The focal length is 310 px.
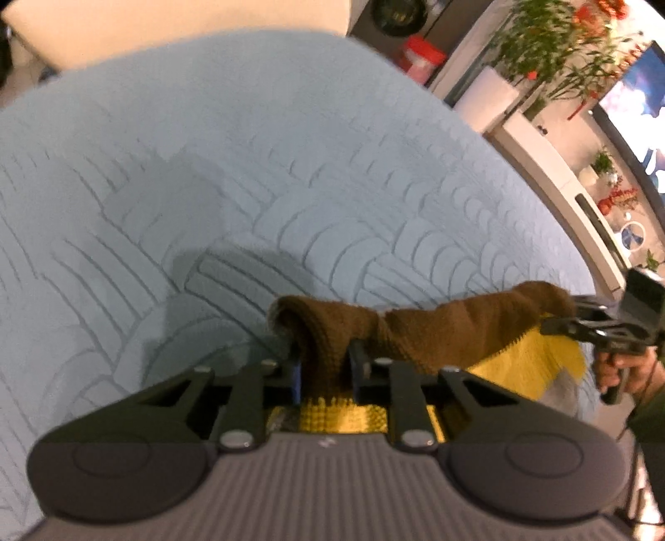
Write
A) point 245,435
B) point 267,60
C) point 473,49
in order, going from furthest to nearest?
point 473,49 → point 267,60 → point 245,435

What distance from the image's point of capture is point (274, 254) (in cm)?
21.2

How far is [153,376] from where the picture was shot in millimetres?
144

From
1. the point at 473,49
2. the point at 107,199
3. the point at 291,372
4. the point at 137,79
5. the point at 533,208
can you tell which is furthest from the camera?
the point at 473,49

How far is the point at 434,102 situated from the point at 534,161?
1.70 meters

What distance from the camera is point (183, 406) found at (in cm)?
6.9

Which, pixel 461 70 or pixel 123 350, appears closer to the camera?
pixel 123 350

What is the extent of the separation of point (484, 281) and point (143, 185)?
0.33m

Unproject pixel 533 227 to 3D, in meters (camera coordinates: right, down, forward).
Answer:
(0.352, -0.088, 0.440)

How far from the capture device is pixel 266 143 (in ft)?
0.87

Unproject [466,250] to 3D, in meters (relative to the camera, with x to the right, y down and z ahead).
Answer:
(0.148, -0.031, 0.308)

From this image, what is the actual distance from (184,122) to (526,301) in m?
0.36

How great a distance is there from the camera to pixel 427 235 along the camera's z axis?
0.952 feet

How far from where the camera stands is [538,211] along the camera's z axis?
497 mm

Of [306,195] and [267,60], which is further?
[267,60]

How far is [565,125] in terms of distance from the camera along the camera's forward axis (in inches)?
57.01

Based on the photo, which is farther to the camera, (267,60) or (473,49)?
(473,49)

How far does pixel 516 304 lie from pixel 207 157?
296 millimetres

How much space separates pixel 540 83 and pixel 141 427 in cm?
222.7

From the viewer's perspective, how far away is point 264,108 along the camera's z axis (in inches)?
11.58

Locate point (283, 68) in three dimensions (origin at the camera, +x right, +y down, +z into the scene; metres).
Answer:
(-0.063, -0.301, 0.366)

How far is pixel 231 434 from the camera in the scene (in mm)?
61

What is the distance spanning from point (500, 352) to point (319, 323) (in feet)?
0.59
